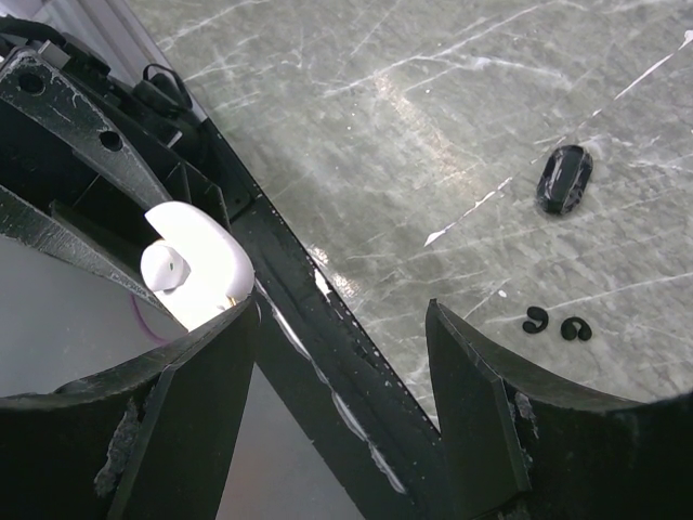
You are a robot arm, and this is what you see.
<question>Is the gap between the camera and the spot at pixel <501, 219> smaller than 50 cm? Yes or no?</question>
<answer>yes</answer>
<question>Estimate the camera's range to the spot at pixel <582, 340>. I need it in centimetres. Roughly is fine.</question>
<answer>approx. 40 cm</answer>
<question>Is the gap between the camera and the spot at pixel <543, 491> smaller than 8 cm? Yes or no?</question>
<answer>yes</answer>
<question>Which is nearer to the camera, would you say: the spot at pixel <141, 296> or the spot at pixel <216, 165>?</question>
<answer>the spot at pixel <141, 296></answer>
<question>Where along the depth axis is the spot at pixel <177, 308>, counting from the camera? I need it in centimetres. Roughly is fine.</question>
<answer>approx. 16 cm</answer>
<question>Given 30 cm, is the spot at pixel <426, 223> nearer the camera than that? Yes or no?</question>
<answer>no</answer>
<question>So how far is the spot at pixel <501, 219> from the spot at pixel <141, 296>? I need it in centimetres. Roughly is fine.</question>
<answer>approx. 34 cm</answer>
